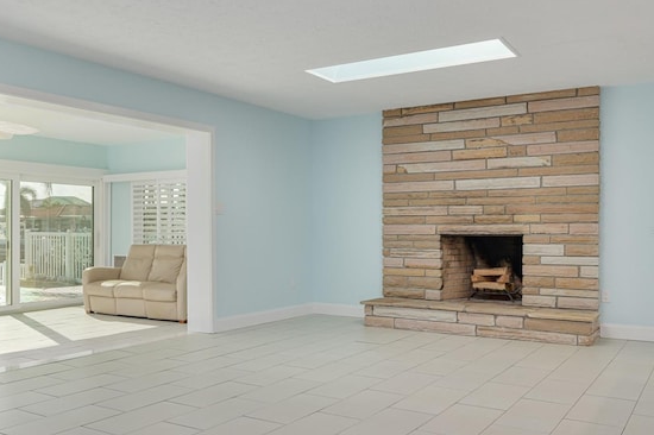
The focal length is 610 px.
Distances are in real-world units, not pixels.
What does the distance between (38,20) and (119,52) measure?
0.81 metres

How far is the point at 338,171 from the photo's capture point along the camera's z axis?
7.85 m

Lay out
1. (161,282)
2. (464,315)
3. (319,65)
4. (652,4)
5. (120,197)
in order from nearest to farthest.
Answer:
(652,4) < (319,65) < (464,315) < (161,282) < (120,197)

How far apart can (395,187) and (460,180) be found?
0.80 metres

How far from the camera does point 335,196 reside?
786cm

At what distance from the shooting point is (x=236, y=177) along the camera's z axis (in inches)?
268

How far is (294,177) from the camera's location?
7717 mm

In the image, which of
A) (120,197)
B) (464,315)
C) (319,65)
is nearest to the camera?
(319,65)

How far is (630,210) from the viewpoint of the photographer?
20.1 ft

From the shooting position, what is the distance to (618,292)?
20.2 feet

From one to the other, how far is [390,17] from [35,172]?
643 centimetres

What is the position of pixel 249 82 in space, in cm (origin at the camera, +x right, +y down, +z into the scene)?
(-75, -130, 593)

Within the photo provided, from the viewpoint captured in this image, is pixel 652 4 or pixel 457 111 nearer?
pixel 652 4

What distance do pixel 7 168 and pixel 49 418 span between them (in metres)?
5.89

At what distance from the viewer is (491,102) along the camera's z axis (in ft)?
22.0

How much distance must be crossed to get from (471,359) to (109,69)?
3926 mm

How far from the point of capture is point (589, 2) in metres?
3.92

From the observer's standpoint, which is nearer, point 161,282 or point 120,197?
point 161,282

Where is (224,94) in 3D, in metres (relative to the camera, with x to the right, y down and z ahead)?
(-1.08, -1.29, 6.45)

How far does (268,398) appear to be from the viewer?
3.87m

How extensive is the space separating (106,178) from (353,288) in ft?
15.2

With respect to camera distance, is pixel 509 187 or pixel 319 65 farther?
pixel 509 187

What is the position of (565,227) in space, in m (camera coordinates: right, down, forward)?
(2.41, 0.10, 6.28)
